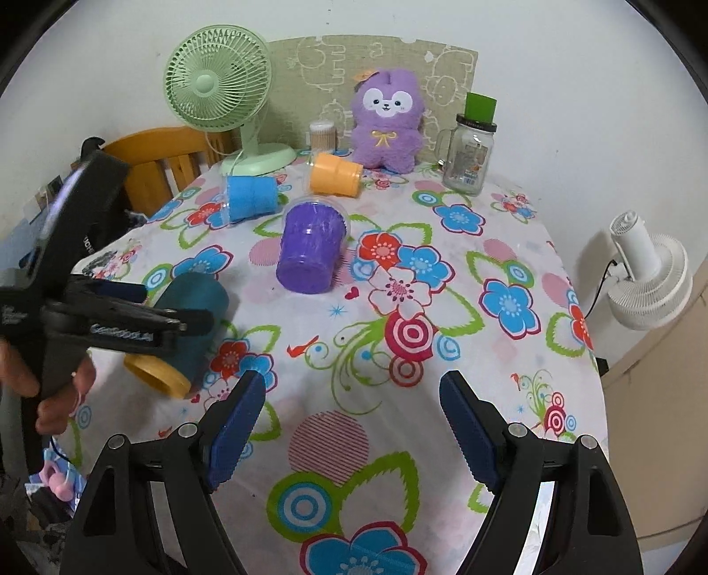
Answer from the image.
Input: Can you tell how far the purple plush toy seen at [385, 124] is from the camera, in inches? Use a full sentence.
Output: From the lens, the purple plush toy seen at [385, 124] is about 16.3 inches away.
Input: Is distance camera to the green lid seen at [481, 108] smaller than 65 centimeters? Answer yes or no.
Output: Yes
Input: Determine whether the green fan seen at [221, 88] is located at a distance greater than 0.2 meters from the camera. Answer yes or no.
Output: Yes
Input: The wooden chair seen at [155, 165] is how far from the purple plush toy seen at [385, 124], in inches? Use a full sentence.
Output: The distance of the purple plush toy seen at [385, 124] from the wooden chair seen at [155, 165] is about 28.5 inches.
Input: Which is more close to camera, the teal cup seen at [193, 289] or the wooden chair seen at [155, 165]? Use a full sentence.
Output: For the teal cup seen at [193, 289] versus the wooden chair seen at [155, 165], closer to the camera is the teal cup.
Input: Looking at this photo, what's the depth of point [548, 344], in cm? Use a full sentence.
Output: From the viewpoint of this photo, point [548, 344] is 23.5 centimeters away.
